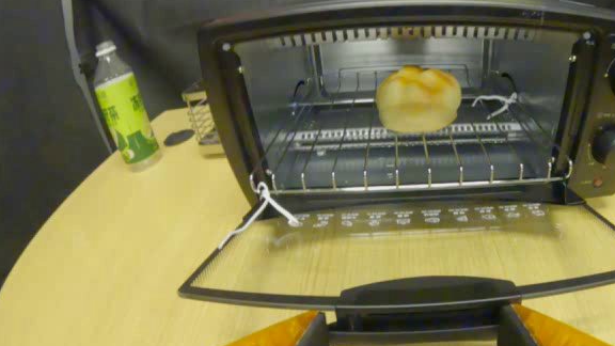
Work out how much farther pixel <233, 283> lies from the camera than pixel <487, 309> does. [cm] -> 11.4 cm
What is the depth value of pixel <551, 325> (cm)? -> 9.5 cm
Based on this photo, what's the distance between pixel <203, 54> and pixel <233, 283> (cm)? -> 17.5 cm
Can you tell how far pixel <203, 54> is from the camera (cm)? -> 20.5 cm
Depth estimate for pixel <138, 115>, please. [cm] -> 41.2 cm
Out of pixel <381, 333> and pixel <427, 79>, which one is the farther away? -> pixel <427, 79>
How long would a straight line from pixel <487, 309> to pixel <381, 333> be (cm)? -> 4.7 cm
